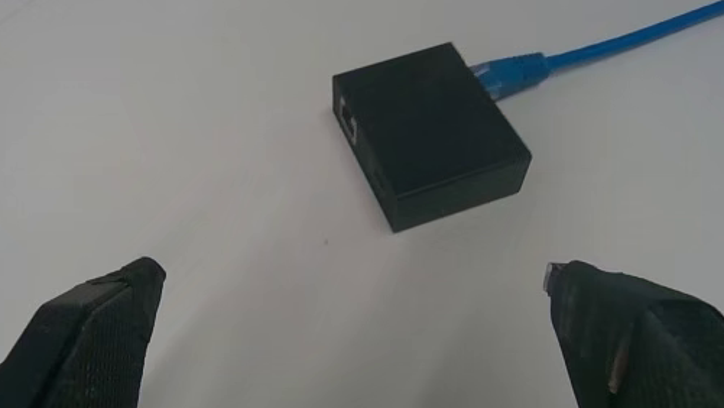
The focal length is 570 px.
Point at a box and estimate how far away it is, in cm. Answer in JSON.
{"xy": [428, 133], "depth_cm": 17.1}
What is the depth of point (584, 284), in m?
0.09
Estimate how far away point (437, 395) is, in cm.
14.4
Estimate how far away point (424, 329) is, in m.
0.16
